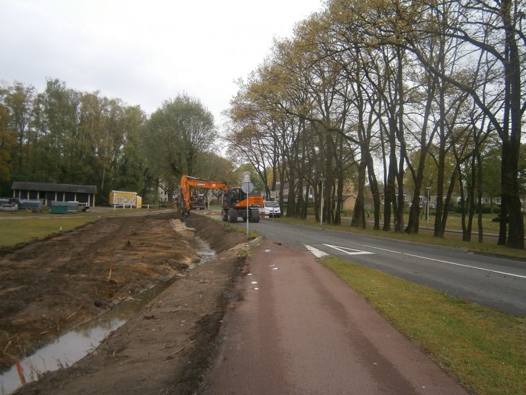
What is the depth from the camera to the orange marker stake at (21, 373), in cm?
508.2
